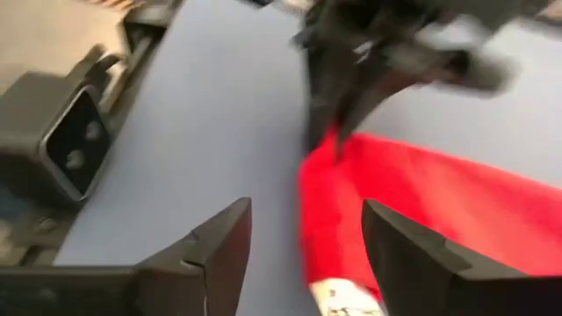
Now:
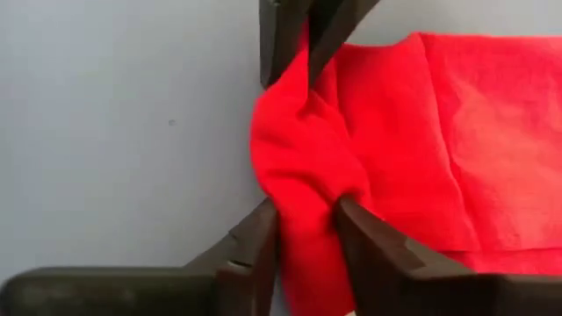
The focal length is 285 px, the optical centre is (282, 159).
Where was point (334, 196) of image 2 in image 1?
moved
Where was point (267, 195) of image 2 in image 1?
moved
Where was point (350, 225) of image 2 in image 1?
on the gripper
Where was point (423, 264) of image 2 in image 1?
on the gripper
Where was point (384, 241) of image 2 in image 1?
on the gripper
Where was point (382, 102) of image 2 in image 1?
hidden
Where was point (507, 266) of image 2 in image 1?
out of view
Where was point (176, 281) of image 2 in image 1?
on the gripper
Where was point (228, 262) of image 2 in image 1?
on the gripper
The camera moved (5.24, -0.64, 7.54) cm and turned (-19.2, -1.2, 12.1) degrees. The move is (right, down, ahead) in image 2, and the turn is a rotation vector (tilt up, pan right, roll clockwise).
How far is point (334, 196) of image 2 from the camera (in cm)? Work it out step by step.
Same point in image 1: it moved, so can't triangulate
Estimated depth ≈ 9.5 cm
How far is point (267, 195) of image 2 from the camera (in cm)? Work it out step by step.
Same point in image 1: it moved, so can't triangulate
Estimated depth ≈ 9.2 cm
